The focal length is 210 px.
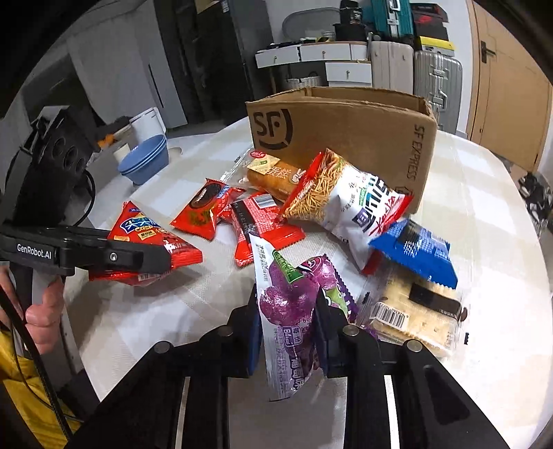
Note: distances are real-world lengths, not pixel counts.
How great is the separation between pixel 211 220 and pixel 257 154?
0.091 meters

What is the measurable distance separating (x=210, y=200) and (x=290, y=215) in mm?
106

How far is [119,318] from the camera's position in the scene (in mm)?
160

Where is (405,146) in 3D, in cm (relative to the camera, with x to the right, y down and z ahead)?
(9.8, -7.7, 14.4)

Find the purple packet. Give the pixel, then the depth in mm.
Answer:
(290, 304), 103 mm

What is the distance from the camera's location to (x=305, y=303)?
106mm

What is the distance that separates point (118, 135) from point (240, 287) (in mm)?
1337

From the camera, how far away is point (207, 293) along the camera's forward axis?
0.556 ft

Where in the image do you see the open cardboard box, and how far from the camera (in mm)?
[345,127], 162 mm

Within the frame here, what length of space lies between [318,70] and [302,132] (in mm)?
1652

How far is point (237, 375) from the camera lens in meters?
0.062

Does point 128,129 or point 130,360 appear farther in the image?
point 128,129

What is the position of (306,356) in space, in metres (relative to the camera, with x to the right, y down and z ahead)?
(0.010, 0.059, 0.095)

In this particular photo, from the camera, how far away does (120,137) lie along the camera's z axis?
2.761ft

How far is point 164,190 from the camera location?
0.320 metres

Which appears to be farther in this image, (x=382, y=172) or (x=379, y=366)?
(x=382, y=172)

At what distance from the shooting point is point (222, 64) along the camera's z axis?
4.777ft

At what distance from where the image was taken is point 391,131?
0.142 m

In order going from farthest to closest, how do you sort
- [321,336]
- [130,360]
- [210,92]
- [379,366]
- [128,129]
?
[210,92], [128,129], [130,360], [321,336], [379,366]
